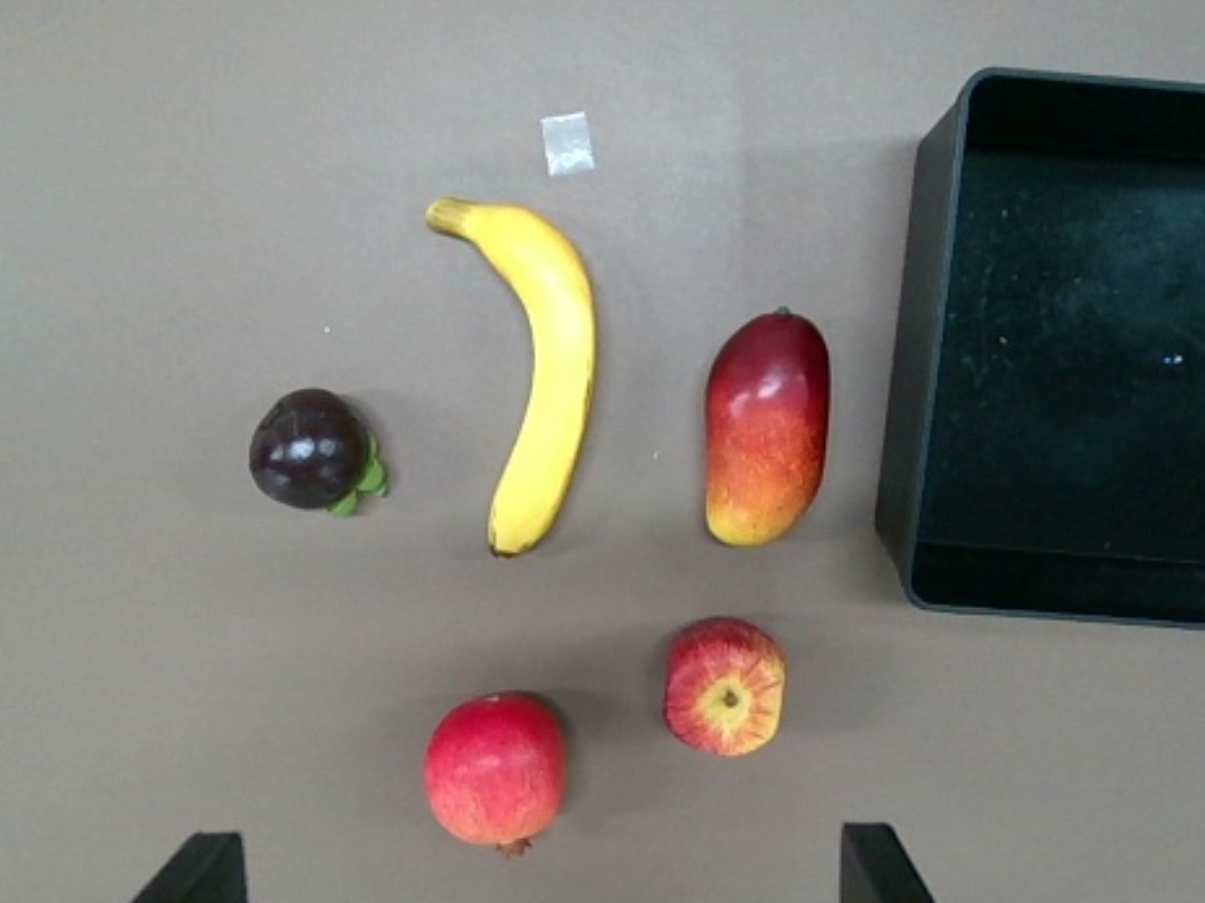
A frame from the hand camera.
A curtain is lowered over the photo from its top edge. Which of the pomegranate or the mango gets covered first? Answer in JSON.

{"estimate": "the mango"}

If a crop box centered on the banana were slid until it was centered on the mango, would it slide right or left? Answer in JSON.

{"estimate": "right"}

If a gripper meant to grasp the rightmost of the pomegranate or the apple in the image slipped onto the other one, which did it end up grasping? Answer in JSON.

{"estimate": "the pomegranate"}

